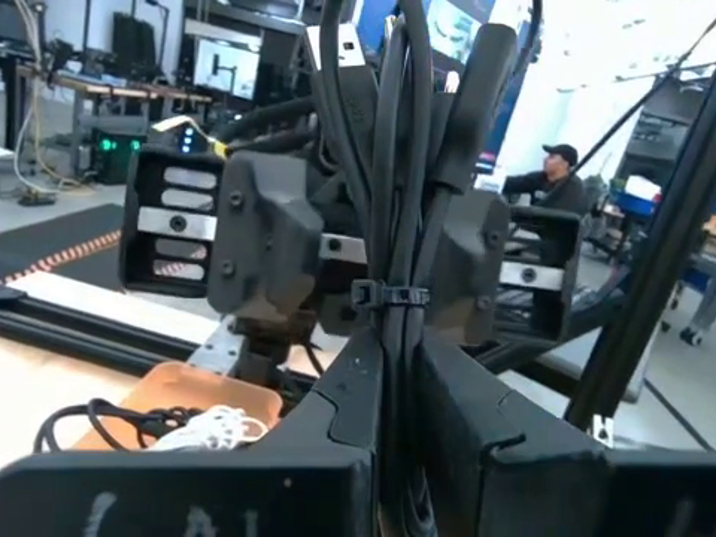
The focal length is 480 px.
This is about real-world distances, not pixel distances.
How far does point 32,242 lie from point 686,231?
3315mm

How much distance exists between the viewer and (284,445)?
0.058 m

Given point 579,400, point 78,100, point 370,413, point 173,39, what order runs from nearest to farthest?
point 370,413
point 579,400
point 78,100
point 173,39

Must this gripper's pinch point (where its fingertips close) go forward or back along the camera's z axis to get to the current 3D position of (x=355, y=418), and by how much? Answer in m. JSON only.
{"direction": "back", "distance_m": 0.044}

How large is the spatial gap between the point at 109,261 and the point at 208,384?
9.045ft

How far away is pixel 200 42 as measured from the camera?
15.555 feet

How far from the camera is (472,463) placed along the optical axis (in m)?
0.062

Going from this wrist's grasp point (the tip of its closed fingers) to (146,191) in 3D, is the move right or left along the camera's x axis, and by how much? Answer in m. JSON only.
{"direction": "left", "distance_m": 0.094}

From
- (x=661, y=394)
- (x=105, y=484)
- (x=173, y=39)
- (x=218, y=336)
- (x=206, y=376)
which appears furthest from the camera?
(x=173, y=39)

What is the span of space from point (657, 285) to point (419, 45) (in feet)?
1.448

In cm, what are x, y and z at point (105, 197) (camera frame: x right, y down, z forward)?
(-218.1, -61.0, 409.5)

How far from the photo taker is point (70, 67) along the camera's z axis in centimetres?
430.0

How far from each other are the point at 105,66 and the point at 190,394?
5.024 meters

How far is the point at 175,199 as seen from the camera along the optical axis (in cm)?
20.3

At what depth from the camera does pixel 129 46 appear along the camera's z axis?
4532 millimetres

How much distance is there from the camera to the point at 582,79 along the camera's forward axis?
4.158 meters

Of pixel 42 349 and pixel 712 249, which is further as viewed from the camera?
pixel 712 249

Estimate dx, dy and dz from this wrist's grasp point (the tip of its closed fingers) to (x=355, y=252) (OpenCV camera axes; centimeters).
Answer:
(-0.8, -2.6, 8.5)

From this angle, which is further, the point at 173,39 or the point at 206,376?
the point at 173,39

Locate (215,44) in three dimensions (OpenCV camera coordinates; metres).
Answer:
(-1.413, -2.221, 4.745)

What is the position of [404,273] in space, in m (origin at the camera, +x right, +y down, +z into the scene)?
(0.010, 0.001, 0.108)

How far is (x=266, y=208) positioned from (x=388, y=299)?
100mm

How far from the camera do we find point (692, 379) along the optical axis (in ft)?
11.715

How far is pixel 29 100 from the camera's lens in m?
4.057

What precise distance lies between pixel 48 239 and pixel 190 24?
9.331ft

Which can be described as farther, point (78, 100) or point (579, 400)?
point (78, 100)

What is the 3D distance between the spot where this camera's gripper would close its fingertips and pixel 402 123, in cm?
5.4
